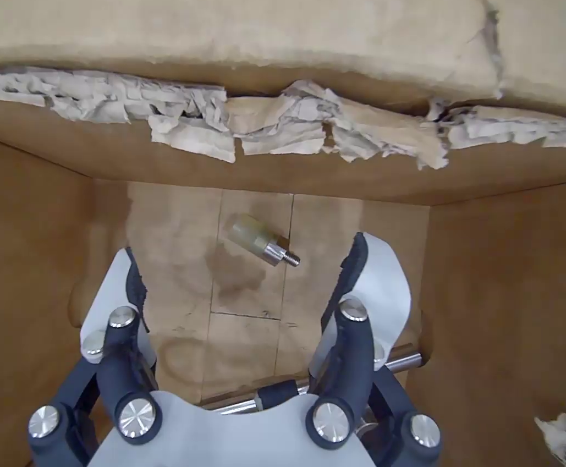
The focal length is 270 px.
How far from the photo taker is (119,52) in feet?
0.203

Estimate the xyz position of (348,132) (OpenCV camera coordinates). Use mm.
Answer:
(20, -32, 86)

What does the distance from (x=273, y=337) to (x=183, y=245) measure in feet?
0.363

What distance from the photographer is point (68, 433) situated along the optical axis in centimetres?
5.6

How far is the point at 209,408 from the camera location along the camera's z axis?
215mm

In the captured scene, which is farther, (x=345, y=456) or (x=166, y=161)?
(x=166, y=161)

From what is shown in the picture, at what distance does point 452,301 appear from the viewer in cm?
21.7

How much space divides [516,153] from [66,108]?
164 millimetres

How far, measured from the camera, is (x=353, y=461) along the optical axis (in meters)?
0.053

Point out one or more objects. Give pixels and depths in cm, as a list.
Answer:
- small threaded stud (259, 241): 21.1 cm
- box (7, 264): 12.2 cm
- metal rod (405, 360): 22.6 cm

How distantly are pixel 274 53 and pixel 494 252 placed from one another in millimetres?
196

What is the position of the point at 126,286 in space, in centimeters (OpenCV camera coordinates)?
(-5.9, 2.0, 8.9)

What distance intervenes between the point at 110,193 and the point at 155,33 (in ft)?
0.606

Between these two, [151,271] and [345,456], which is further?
[151,271]

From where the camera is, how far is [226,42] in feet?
0.208

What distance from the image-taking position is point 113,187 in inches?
8.04

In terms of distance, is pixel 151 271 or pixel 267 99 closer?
pixel 267 99

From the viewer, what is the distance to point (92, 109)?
0.244 ft
